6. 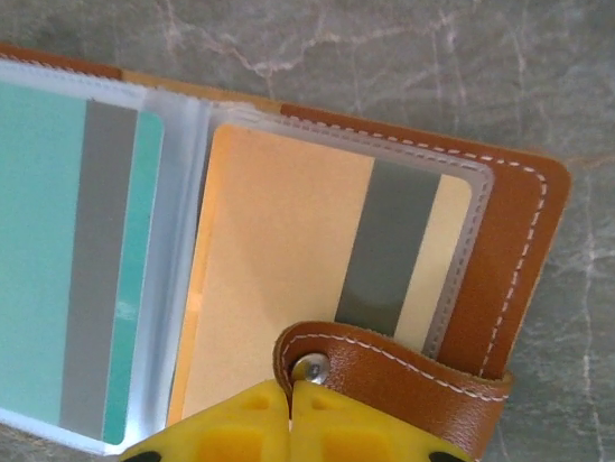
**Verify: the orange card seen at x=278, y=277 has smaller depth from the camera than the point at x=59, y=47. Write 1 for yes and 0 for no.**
1

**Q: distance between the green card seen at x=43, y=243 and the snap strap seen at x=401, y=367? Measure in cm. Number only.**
8.8

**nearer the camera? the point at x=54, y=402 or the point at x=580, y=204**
point at x=580, y=204

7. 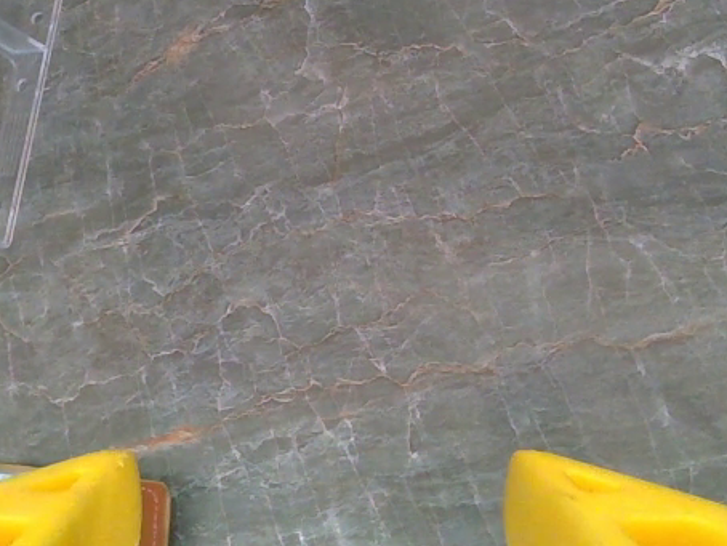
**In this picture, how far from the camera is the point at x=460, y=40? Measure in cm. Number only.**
24.2

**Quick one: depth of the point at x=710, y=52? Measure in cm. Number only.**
22.0

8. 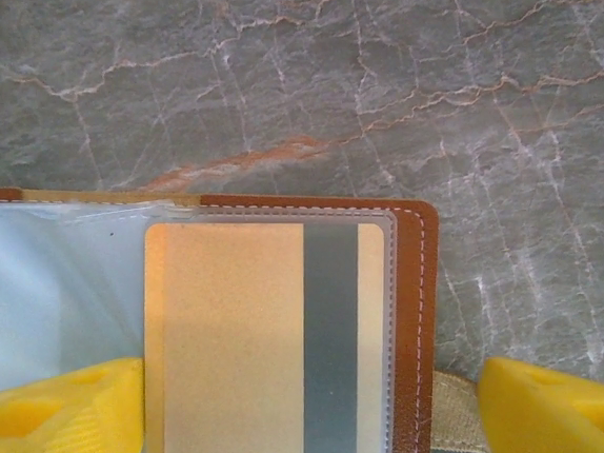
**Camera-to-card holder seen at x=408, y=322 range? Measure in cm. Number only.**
9.7

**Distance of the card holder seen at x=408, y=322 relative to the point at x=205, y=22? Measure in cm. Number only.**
8.8

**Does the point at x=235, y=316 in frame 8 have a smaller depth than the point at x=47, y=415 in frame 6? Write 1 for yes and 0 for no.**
1

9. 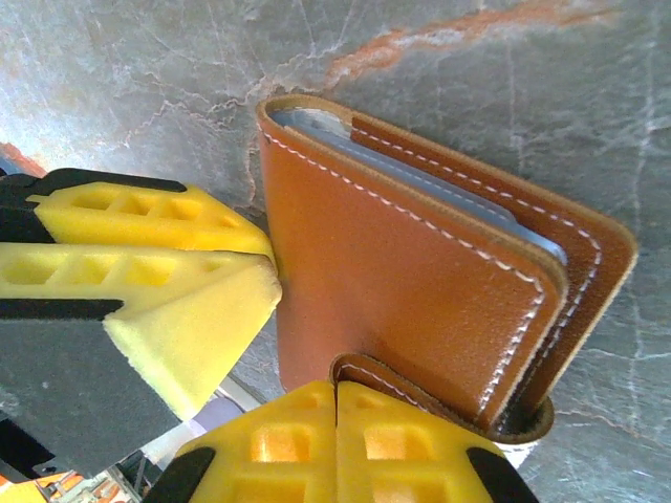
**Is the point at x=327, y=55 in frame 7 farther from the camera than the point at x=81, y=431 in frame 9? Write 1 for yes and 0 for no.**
1

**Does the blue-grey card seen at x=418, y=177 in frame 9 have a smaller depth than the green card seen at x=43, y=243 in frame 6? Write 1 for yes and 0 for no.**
1

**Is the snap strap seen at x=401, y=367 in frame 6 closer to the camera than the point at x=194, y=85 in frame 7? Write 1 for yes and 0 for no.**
1

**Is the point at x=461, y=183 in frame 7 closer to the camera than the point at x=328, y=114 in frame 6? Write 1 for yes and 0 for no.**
0

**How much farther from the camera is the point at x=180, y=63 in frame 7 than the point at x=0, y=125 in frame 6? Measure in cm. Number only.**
17.1

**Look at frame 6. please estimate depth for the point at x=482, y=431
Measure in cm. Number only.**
8.5

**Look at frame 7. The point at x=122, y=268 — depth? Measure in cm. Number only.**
25.6

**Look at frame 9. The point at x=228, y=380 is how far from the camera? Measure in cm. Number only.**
24.1

